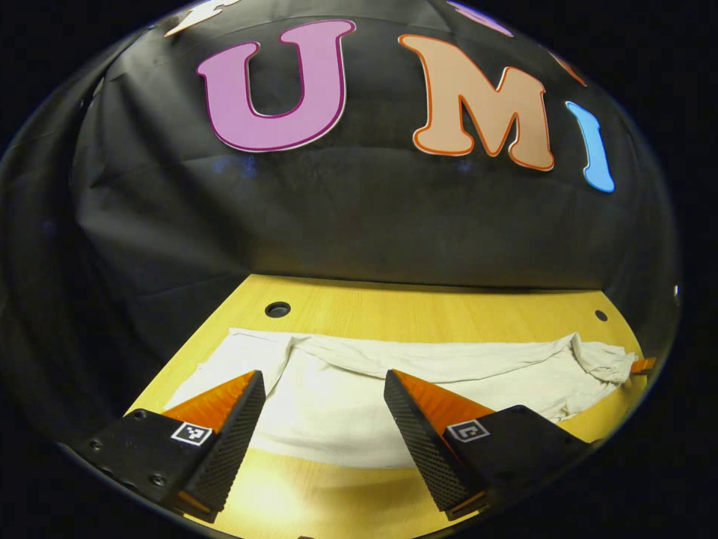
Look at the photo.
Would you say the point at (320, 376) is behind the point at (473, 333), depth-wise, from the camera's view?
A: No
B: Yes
A

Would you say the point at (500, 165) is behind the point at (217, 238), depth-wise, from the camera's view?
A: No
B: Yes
A

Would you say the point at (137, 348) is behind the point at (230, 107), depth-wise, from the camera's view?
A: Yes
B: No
A

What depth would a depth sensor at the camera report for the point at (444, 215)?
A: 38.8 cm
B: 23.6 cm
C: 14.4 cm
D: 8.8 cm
A

